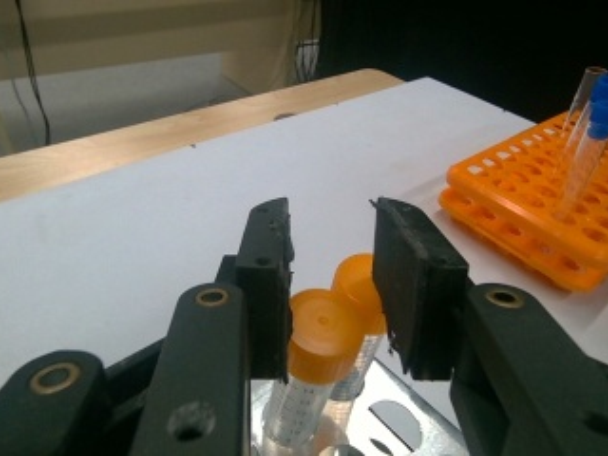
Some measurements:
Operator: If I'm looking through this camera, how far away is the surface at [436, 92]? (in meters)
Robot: 0.573 meters.
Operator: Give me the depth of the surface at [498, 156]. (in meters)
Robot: 0.348 meters.
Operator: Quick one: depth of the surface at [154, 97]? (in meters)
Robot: 1.916 meters.
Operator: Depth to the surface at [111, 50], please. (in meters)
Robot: 1.393 meters.
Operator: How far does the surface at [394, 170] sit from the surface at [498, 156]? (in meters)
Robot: 0.094 meters.
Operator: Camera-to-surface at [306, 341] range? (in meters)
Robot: 0.082 meters.
